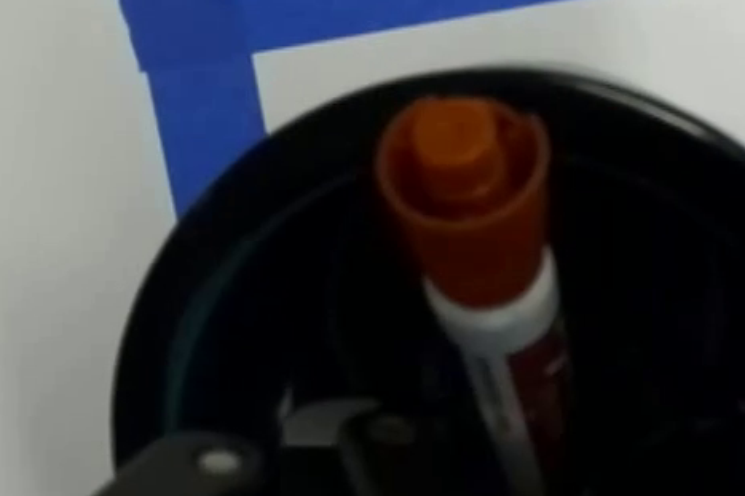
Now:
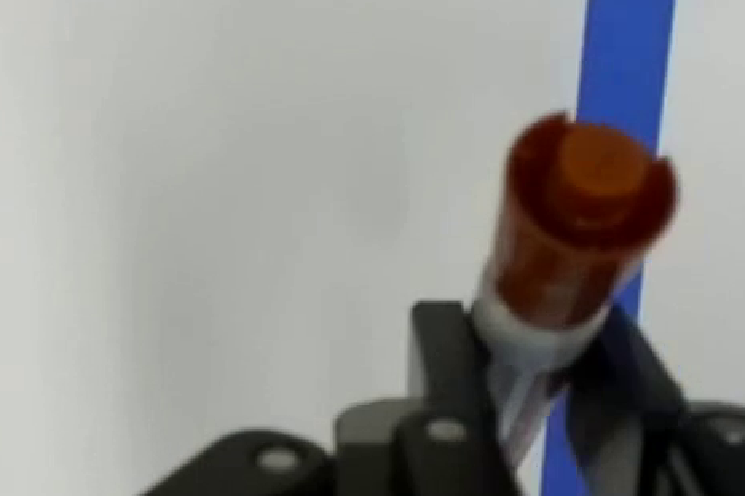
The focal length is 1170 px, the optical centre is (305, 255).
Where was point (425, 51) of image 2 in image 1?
out of view
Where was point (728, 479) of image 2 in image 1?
on the gripper
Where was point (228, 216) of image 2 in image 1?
out of view
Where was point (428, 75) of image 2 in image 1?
out of view
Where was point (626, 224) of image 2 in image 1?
moved
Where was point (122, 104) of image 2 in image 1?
out of view
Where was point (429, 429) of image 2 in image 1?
on the gripper
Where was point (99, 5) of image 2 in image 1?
out of view
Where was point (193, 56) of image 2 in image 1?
out of view
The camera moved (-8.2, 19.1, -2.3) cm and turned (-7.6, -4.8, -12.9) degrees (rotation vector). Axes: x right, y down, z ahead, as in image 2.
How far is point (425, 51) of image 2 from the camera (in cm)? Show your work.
Match in image 1: out of view, so can't triangulate
Estimated depth ≈ 34.5 cm
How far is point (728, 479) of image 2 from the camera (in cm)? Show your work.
Match in image 1: it moves with the camera, so can't triangulate
Estimated depth ≈ 11.7 cm
